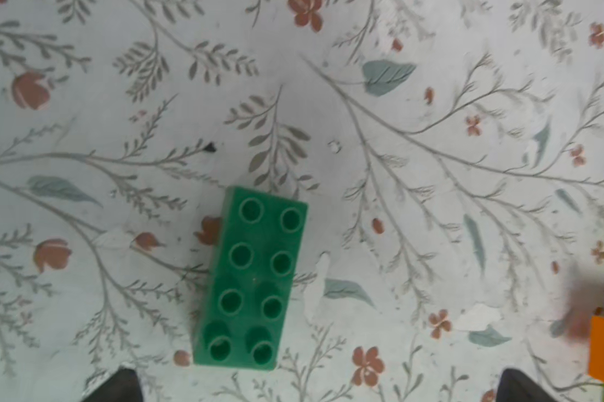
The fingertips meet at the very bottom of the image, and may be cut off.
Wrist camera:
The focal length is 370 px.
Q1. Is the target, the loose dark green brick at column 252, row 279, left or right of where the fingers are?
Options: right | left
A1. left

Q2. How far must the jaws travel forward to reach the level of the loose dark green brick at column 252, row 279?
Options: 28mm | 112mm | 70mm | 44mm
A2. 44mm

